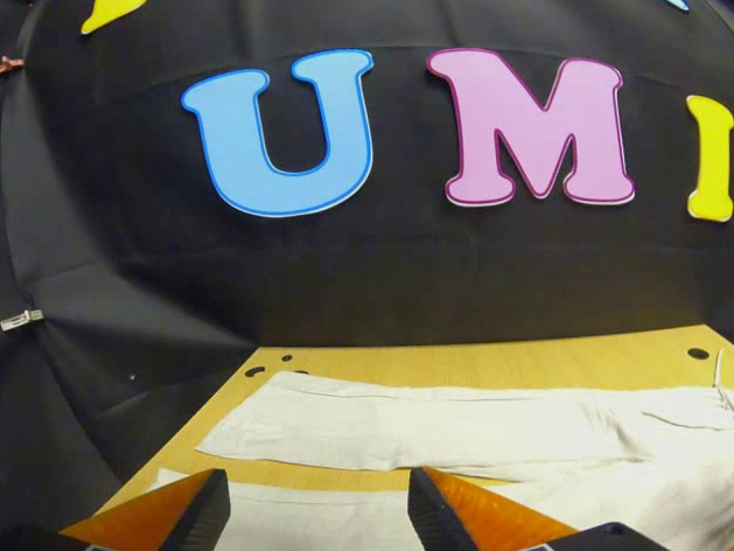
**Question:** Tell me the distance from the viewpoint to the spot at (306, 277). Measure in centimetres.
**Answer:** The depth is 67.8 centimetres.

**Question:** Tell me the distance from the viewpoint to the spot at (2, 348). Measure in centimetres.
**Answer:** The depth is 48.0 centimetres.

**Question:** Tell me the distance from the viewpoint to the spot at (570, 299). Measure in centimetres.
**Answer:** The depth is 64.2 centimetres.

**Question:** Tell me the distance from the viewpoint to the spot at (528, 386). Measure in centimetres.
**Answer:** The depth is 56.3 centimetres.

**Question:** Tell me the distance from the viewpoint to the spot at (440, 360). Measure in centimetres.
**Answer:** The depth is 70.5 centimetres.

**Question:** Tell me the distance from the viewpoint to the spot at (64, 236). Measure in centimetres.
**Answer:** The depth is 60.9 centimetres.

